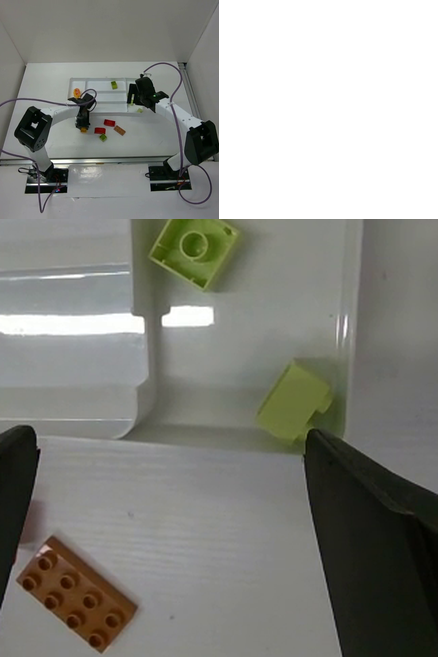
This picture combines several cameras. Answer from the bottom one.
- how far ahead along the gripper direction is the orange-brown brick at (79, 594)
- 0.012 metres
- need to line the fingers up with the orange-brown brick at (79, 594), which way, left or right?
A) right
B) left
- B
